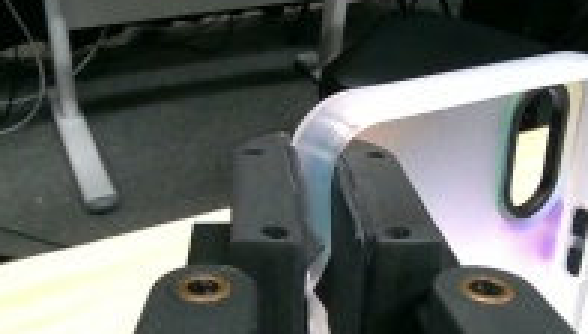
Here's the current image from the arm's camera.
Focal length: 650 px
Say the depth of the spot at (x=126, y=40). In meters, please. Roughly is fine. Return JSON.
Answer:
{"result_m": 2.1}
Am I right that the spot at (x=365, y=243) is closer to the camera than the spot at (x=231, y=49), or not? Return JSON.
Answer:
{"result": true}
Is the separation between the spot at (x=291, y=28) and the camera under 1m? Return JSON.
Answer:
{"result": false}
